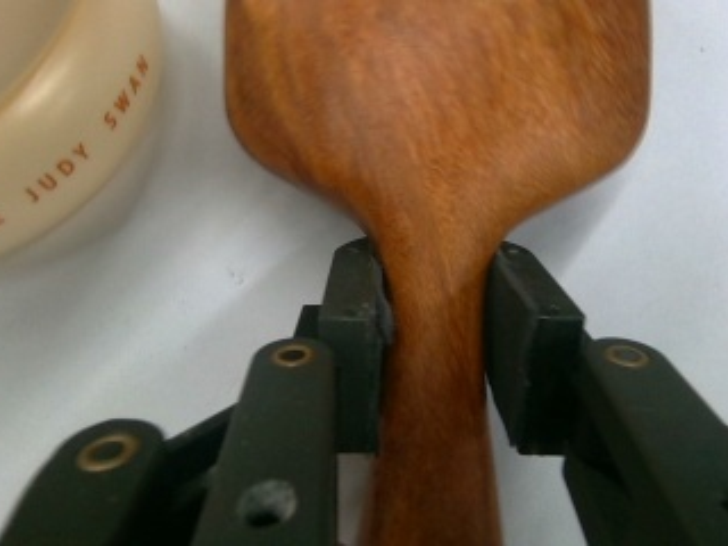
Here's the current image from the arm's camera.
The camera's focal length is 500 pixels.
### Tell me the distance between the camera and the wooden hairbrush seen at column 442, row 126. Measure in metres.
Depth: 0.080 m.

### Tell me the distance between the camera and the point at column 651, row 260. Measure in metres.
Depth: 0.118 m.

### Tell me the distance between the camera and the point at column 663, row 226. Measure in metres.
Depth: 0.121 m.

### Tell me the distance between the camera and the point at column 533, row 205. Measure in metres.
Depth: 0.083 m.

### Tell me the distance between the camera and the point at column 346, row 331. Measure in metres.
Depth: 0.069 m.

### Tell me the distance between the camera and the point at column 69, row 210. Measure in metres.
Depth: 0.106 m.

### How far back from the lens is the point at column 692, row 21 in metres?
I'd estimate 0.138 m.

